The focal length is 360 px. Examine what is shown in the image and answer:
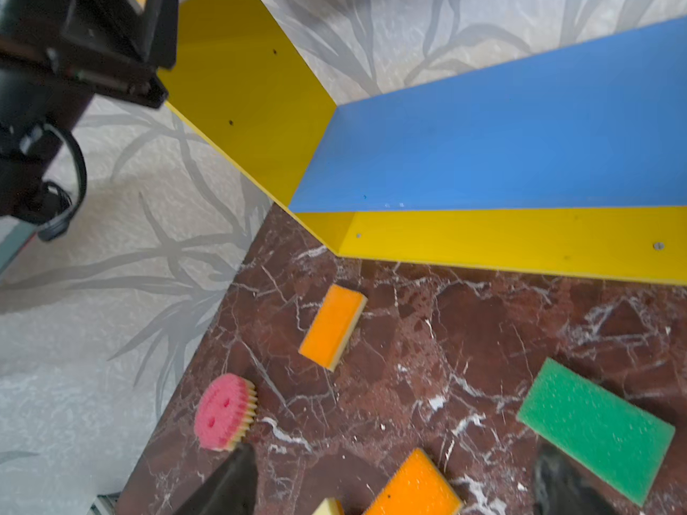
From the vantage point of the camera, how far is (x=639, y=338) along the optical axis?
32.9cm

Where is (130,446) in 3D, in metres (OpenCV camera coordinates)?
(-0.413, 0.349, 0.778)

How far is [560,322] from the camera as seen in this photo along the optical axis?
38.2cm

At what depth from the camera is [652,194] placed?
0.253 metres

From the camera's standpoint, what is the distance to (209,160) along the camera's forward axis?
85.0 centimetres

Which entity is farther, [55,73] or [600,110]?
[600,110]

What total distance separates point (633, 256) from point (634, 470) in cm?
20.0

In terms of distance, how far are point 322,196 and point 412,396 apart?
11.17 inches

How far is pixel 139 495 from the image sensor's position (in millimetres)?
675

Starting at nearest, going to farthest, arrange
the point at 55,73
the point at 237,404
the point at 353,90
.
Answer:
the point at 55,73, the point at 237,404, the point at 353,90

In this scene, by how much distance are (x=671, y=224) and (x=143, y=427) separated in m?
0.944

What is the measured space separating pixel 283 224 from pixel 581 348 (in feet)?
2.057

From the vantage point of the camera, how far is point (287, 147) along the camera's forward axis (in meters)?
0.558

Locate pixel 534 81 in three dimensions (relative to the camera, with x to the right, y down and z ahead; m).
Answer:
(0.217, -0.187, 0.379)

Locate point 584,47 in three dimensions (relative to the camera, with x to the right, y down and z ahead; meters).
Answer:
(0.263, -0.214, 0.357)

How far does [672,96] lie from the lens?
27.6 cm

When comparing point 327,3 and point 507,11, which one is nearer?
point 507,11

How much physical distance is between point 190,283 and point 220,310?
0.097m

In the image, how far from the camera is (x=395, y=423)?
44.9cm

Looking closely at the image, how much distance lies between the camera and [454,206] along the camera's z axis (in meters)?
0.375

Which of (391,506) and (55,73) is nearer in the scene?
(55,73)

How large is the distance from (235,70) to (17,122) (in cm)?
32.8

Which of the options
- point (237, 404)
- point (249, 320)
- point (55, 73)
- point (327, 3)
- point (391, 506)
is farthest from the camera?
point (249, 320)
